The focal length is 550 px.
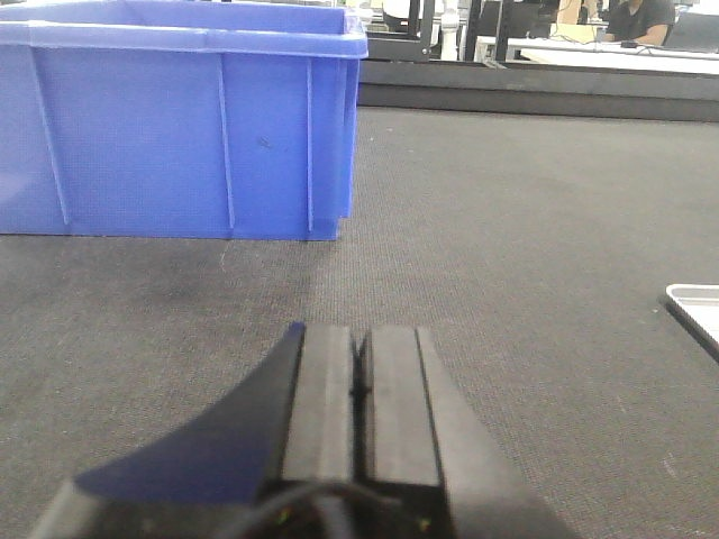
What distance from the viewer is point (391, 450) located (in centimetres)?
7.6

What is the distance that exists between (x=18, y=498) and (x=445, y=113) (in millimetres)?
898

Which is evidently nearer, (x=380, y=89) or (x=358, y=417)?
(x=358, y=417)

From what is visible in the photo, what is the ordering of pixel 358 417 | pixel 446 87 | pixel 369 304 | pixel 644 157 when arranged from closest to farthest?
pixel 358 417
pixel 369 304
pixel 644 157
pixel 446 87

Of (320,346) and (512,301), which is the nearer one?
(320,346)

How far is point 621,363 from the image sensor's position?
1.143 ft

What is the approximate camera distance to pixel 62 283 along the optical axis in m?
0.400

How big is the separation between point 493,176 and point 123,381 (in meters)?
0.513

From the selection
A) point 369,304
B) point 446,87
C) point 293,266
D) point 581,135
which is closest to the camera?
point 369,304

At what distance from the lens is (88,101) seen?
16.28 inches

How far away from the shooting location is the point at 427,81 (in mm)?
1021

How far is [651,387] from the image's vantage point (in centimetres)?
32.9

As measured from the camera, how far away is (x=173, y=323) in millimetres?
359

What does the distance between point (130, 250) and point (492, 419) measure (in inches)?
12.16

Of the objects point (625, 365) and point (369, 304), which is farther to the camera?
point (369, 304)

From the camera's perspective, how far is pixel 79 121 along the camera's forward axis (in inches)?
16.56

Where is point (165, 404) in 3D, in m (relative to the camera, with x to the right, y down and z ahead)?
(-0.095, 0.084, 0.291)

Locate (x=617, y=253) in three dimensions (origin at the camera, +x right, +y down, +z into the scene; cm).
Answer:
(24.1, 0.8, 50.1)

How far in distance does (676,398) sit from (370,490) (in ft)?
1.039

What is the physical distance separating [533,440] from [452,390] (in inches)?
8.64

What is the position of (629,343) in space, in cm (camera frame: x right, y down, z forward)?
(18.6, 6.5, 36.9)

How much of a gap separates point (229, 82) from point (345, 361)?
0.356 m

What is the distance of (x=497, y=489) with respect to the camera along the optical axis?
0.069m
